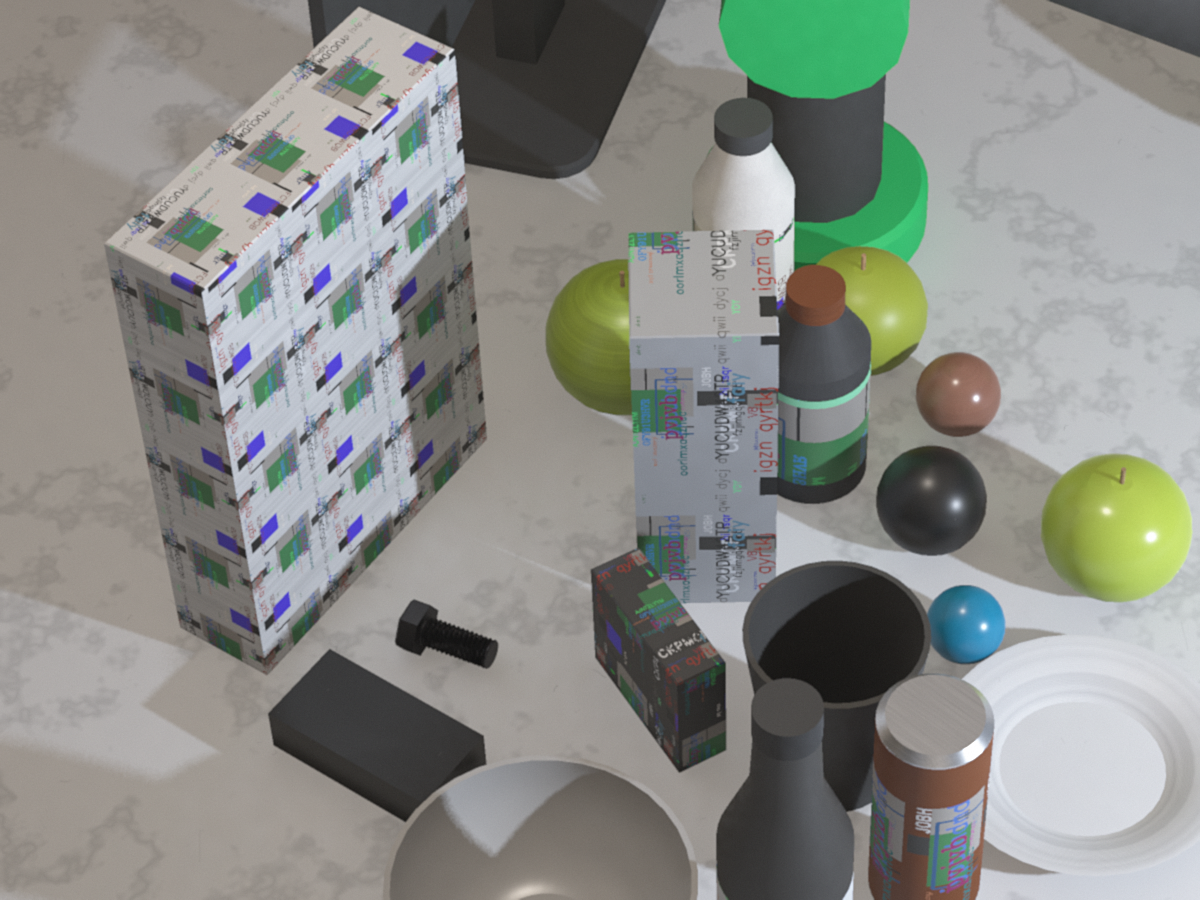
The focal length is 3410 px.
From where the picture was taken, the bottle at 785,809 is about 4.7 feet away.
The ball at 966,624 sits 5.5 feet from the camera.
The z-distance from the camera to the box at 659,659 is 5.3 feet.
